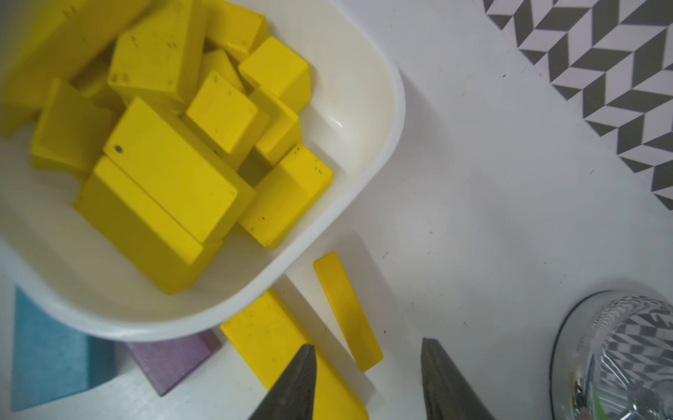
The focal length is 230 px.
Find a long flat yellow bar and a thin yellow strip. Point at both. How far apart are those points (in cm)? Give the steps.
Long flat yellow bar: pixel (269, 334), depth: about 13.3 cm
Thin yellow strip: pixel (346, 309), depth: about 13.9 cm
Difference across the image: about 4.5 cm
Depth difference = 13.9 - 13.3 = 0.6 cm
Total distance = sqrt(difference across the image^2 + depth difference^2) = sqrt(4.5^2 + 0.6^2) = 4.5 cm
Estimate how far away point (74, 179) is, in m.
0.114
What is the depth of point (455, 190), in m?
0.205
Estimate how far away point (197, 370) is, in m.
0.137
